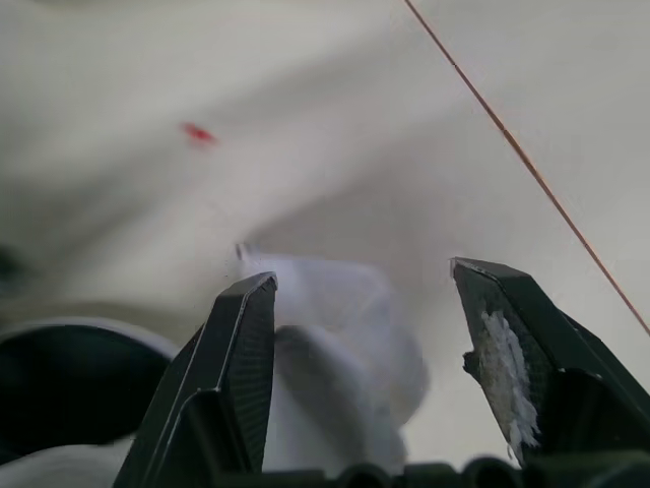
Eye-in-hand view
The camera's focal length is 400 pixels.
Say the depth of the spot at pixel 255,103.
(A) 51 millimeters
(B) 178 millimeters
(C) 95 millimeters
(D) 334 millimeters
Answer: (B)
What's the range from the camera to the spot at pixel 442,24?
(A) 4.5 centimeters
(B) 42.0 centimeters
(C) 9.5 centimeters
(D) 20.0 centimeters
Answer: (D)
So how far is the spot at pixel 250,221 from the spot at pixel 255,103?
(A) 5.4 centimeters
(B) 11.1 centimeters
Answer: (A)
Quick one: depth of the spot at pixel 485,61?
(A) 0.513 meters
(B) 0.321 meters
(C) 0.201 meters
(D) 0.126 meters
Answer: (C)
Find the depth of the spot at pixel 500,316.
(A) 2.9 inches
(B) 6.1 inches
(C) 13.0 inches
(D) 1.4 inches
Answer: (A)
